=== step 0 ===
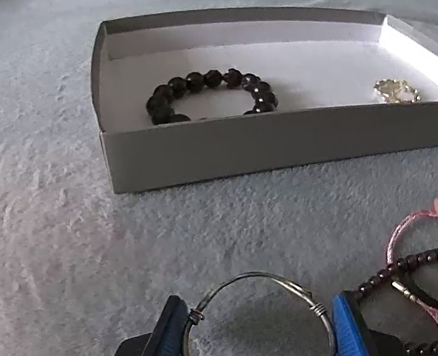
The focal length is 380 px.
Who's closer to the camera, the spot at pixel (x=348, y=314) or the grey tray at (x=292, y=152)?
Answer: spot at pixel (x=348, y=314)
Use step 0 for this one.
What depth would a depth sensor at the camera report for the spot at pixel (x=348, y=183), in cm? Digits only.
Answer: 19
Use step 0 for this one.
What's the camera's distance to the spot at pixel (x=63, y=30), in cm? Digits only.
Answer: 39
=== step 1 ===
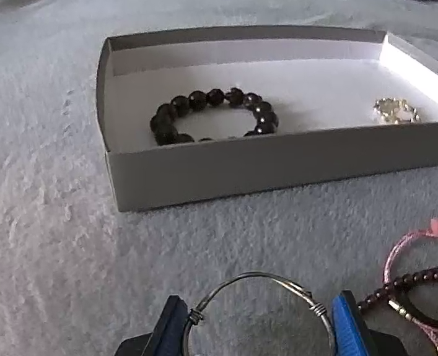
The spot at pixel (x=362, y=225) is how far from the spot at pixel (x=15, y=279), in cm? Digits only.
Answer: 17
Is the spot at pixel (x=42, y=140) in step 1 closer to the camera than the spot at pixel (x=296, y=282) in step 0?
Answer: No
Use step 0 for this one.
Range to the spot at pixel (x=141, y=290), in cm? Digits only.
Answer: 14
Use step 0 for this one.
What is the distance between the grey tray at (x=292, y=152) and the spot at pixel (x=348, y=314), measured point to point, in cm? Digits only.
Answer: 11
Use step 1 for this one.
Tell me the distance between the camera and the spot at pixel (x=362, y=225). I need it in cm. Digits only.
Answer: 18
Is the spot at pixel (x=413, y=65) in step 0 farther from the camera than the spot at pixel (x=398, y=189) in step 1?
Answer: Yes
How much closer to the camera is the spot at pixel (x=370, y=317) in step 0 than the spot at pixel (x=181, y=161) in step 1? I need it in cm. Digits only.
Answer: 4
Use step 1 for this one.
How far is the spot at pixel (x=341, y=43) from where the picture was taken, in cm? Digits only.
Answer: 36
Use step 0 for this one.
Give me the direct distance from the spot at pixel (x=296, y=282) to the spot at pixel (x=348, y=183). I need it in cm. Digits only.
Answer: 7
